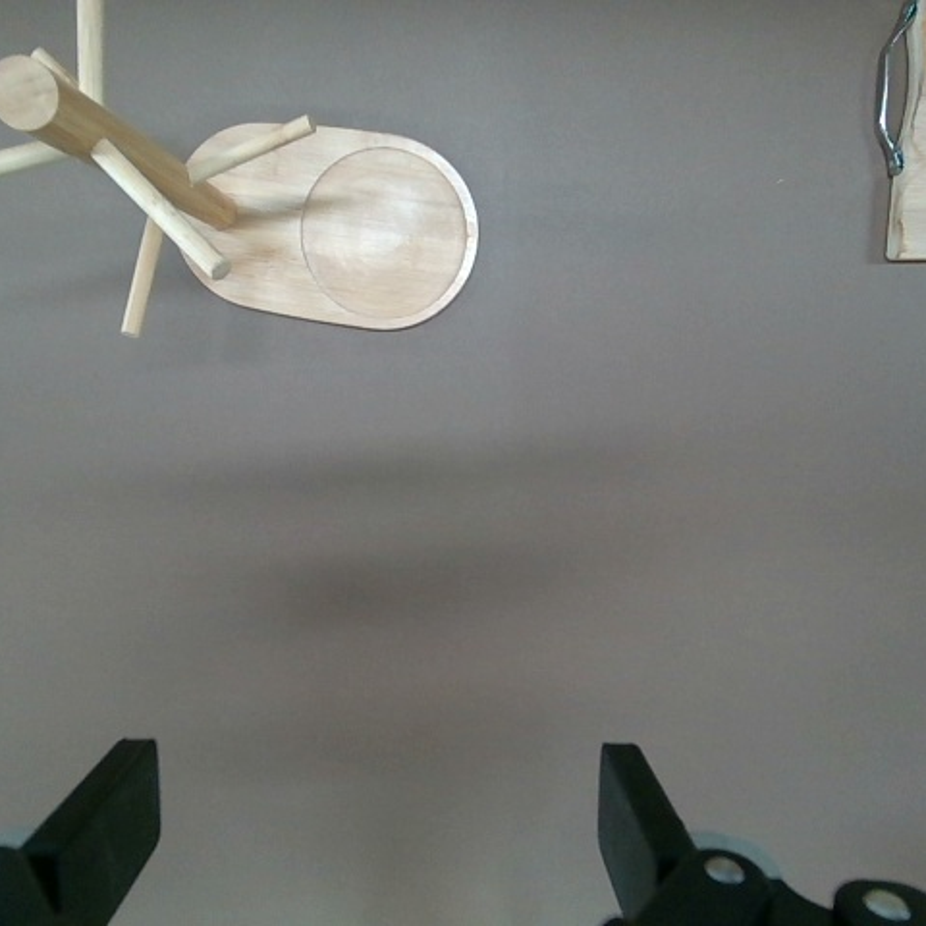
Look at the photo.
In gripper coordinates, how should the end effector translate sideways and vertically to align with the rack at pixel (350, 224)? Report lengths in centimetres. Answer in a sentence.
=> The in-plane displacement from the gripper axis to the rack at pixel (350, 224) amounts to 4.8 centimetres left and 20.5 centimetres up.
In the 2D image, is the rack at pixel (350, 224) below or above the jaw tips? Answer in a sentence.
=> The rack at pixel (350, 224) appears above the jaw tips in the 2D image.
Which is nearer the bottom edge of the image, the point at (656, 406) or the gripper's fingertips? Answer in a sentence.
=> The gripper's fingertips are closer to the bottom edge than the point at (656, 406).
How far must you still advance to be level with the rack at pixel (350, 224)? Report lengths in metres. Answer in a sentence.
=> The forward offset of the rack at pixel (350, 224) from the gripper's fingertips along the gripper's axis is 0.391 metres.
